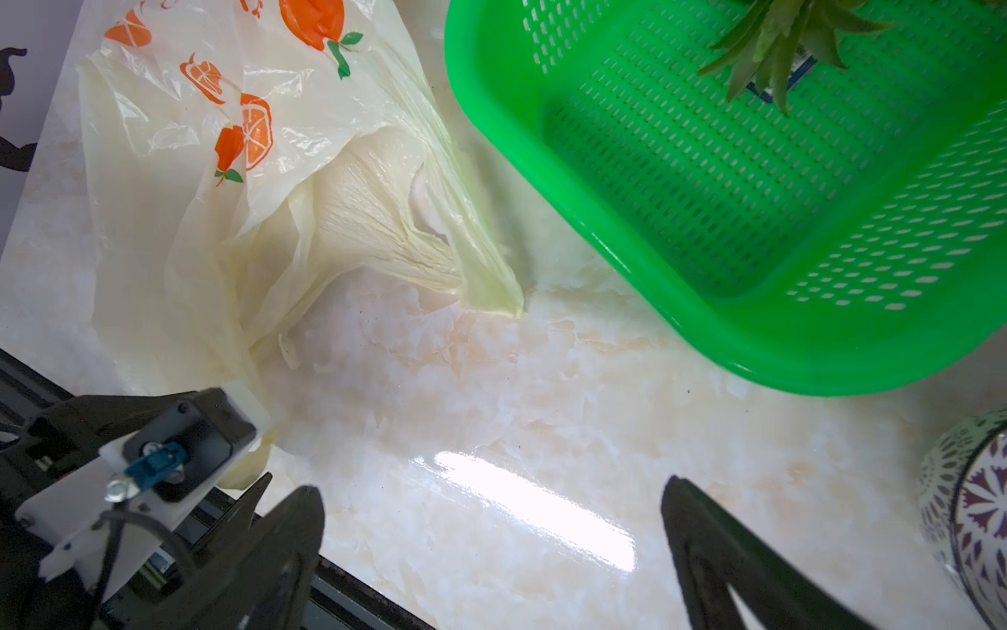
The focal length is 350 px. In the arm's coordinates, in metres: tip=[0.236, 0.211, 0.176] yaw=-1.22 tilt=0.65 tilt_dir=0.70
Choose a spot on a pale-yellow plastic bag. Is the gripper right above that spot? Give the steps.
Pale-yellow plastic bag: at (274, 165)
Where the gripper would land: (551, 414)
Gap right in the picture ≈ -0.191 m
Gap up in the picture ≈ 0.164 m
Picture right, in the arm's axes = (cos(yaw), sin(yaw)) = (cos(-1.22), sin(-1.22)) = (0.344, -0.939)
Picture up, in the arm's axes = (-sin(yaw), cos(yaw)) = (0.939, 0.344)
Move = gap right × picture right + gap up × picture up = -0.191 × (0.344, -0.939) + 0.164 × (0.939, 0.344) = (0.088, 0.236) m
New position = tip + move = (0.236, 0.211) + (0.088, 0.236) = (0.324, 0.447) m
Distance to move = √(0.088² + 0.236²) = 0.252 m
Lined up (within 0.02 m)? 0.252 ≥ 0.02, so no
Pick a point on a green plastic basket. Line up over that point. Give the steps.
Green plastic basket: at (809, 237)
Where the gripper would land: (551, 414)
Gap right in the picture ≈ 0.162 m
Gap up in the picture ≈ 0.107 m
Picture right, in the arm's axes = (cos(yaw), sin(yaw)) = (cos(-1.22), sin(-1.22)) = (0.344, -0.939)
Picture up, in the arm's axes = (-sin(yaw), cos(yaw)) = (0.939, 0.344)
Move = gap right × picture right + gap up × picture up = 0.162 × (0.344, -0.939) + 0.107 × (0.939, 0.344) = (0.156, -0.115) m
New position = tip + move = (0.236, 0.211) + (0.156, -0.115) = (0.392, 0.096) m
Distance to move = √(0.156² + (-0.115)²) = 0.194 m
Lined up already (within 0.02 m)? 0.194 ≥ 0.02, so no
